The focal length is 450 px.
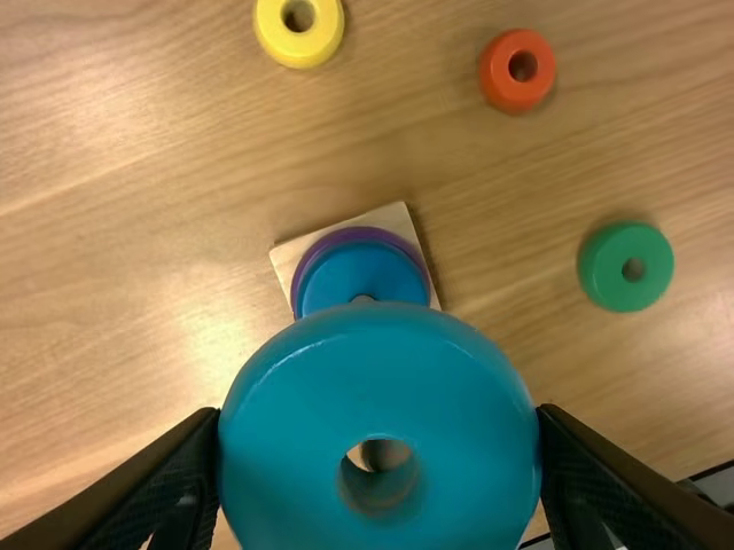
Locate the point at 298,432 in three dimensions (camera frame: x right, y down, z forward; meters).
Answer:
(-0.012, 0.027, 0.076)

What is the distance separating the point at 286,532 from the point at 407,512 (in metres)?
0.022

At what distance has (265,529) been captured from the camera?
7.9 centimetres

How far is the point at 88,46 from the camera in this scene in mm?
247

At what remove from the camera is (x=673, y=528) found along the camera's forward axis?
0.173ft

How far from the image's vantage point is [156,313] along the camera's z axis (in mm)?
276

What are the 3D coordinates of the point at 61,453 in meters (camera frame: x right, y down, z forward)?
(-0.200, 0.117, 0.287)

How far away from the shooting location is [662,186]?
0.289m

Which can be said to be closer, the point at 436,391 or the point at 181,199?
the point at 436,391

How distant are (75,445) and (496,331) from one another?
283 millimetres

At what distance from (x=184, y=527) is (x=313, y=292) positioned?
0.151 meters

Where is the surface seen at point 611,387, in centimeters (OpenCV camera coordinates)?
(16.9, 8.1, 31.2)

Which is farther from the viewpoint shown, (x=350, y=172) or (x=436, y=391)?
(x=350, y=172)

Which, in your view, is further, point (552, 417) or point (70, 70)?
point (70, 70)

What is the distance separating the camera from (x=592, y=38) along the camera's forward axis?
269 mm

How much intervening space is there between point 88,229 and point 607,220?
32.3cm

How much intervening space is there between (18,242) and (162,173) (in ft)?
0.310

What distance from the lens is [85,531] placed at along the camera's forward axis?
53 mm

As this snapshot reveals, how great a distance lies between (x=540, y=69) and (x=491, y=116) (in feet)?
0.120

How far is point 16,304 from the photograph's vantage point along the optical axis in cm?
26.8

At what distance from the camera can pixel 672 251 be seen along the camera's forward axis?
27.5cm
